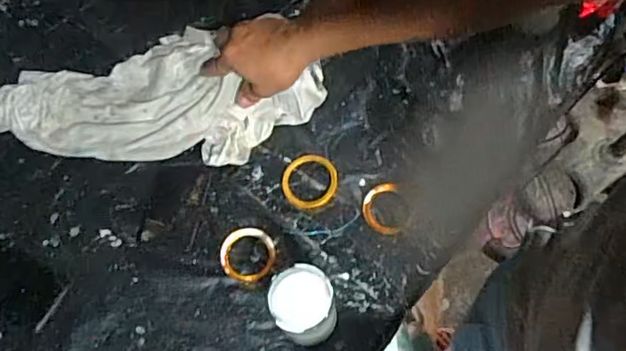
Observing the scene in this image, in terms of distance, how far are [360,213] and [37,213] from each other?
431mm

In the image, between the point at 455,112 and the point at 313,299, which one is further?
the point at 455,112

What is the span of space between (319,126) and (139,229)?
0.278 meters

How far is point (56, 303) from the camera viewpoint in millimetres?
670

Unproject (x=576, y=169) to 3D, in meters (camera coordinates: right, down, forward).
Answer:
(0.650, -0.012, 1.325)

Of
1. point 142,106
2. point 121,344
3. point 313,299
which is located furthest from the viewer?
point 142,106

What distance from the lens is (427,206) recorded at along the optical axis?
700mm

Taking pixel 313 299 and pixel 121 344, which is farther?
pixel 121 344

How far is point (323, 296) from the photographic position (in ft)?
1.739

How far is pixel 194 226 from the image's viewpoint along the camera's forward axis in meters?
0.700

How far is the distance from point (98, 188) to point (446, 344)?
84.3 centimetres

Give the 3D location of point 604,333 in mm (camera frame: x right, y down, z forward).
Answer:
(161, 87, 291)

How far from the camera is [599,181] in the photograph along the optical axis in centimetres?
129.2

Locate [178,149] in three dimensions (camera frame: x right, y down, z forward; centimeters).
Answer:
(-17.7, -3.4, 71.5)

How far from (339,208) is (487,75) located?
28.3 cm

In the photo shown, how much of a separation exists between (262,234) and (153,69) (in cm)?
26.9

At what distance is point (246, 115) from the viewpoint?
2.379 ft

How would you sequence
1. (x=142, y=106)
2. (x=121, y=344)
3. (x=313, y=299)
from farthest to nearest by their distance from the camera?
(x=142, y=106)
(x=121, y=344)
(x=313, y=299)

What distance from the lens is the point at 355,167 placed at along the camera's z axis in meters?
0.723

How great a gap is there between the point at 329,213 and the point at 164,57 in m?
0.304

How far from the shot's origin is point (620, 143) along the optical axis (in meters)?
1.267

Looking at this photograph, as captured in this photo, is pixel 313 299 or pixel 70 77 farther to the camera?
pixel 70 77

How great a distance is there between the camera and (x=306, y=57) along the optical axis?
21.88 inches
